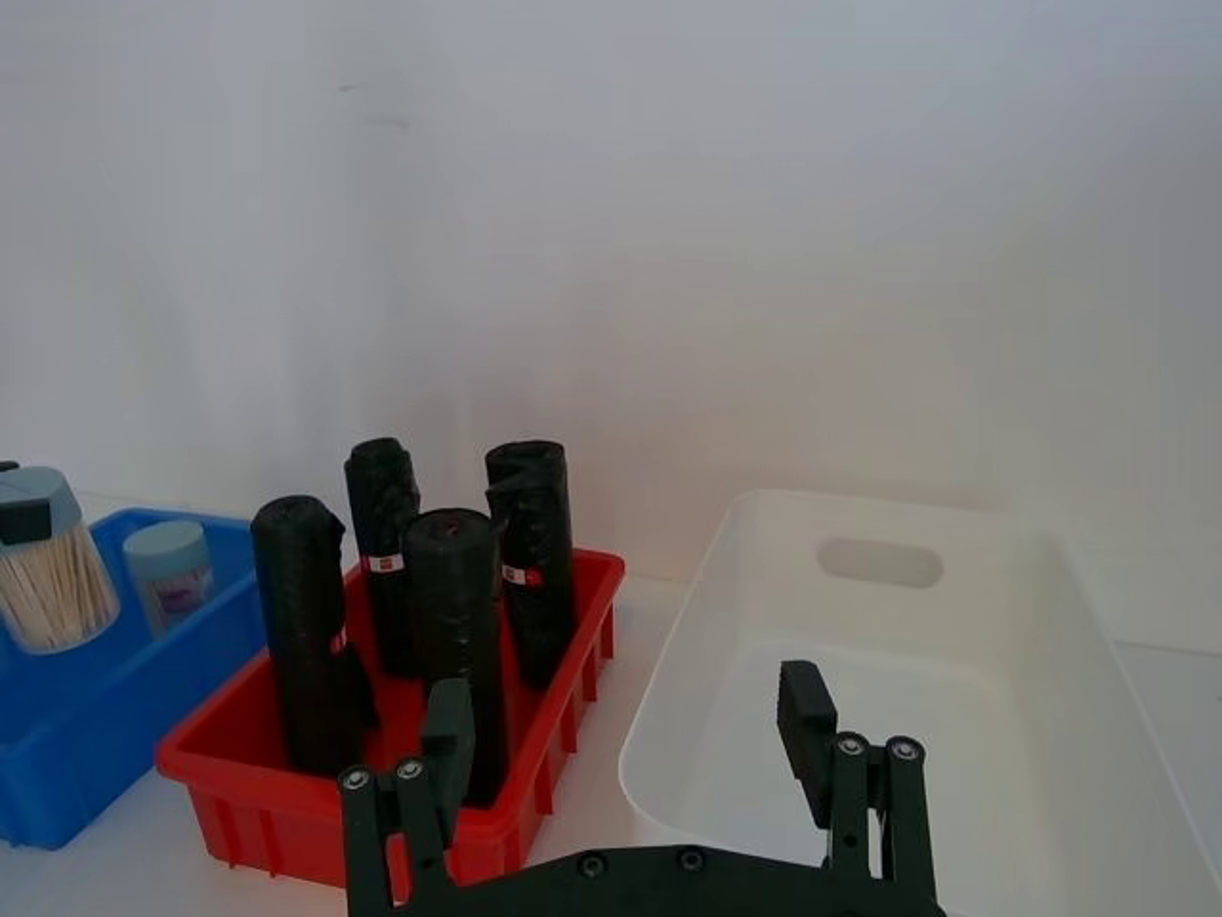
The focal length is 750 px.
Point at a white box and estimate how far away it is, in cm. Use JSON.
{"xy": [948, 625], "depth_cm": 48.3}
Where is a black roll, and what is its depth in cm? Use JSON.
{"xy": [325, 692], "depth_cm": 38.8}
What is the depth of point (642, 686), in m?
0.494
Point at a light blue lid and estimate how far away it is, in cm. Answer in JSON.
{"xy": [167, 549], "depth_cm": 50.4}
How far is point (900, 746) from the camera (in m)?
0.148
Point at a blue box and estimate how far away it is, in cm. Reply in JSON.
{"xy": [86, 711], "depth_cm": 38.1}
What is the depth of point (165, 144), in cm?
59.9
